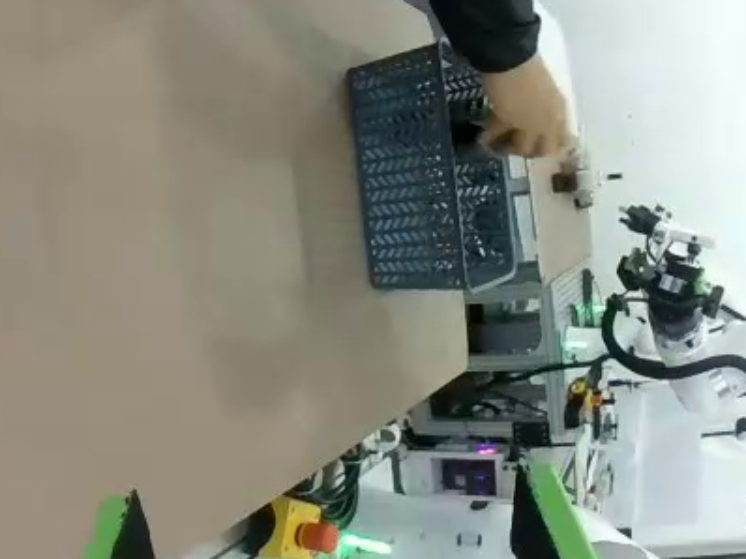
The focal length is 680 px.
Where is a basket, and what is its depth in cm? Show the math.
Location: (437, 203)
Endpoints: (418, 50), (447, 288)
Size in the image = √((447 - 418)² + (288 - 50)²) = 240 px
Real size ≈ 27.8 cm
Distance from the camera = focal length · real size / size in the image = 680 · 27.8 / 240 = 78.8 cm
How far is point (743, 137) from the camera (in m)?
3.506
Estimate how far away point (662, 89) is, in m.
3.741
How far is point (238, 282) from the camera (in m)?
0.610
